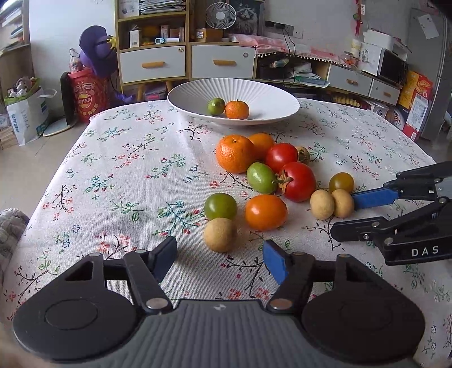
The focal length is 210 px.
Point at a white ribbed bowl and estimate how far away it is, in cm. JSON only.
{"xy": [195, 93], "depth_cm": 34.0}
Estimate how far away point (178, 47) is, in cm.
88.7
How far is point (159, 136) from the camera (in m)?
0.28
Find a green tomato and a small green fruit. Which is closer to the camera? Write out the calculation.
Green tomato: pixel (220, 206), depth ≈ 16.6 cm
Small green fruit: pixel (216, 106), depth ≈ 29.7 cm
Depths: 16.6 < 29.7
Closer to the camera: green tomato
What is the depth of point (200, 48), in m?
0.92
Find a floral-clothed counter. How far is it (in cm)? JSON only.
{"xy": [113, 181], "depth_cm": 21.1}
